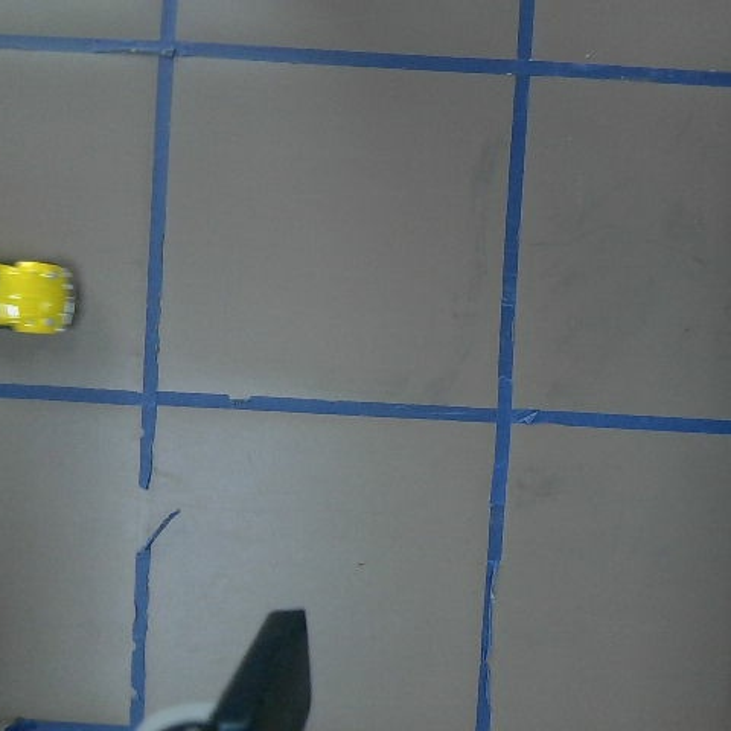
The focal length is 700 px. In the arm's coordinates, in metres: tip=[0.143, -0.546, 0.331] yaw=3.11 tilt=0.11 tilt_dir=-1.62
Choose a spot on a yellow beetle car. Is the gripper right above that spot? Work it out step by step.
Yellow beetle car: pixel (25, 296)
Spot straight below the gripper: (485, 458)
Error right in the picture ≈ -0.300 m
Error up in the picture ≈ 0.114 m
Picture right, in the arm's axes = (cos(yaw), sin(yaw)) = (cos(3.11), sin(3.11)) = (-1.000, 0.032)
Picture up, in the arm's axes = (-sin(yaw), cos(yaw)) = (-0.032, -1.000)
Move = error right × picture right + error up × picture up = -0.300 × (-1.000, 0.032) + 0.114 × (-0.032, -1.000) = (0.296, -0.124) m
Target = tip + move = (0.143, -0.546) + (0.296, -0.124) = (0.439, -0.670) m
Length of the move = √(0.296² + (-0.124)²) = 0.321 m
Lined up (within 0.02 m)? 0.321 ≥ 0.02, so no
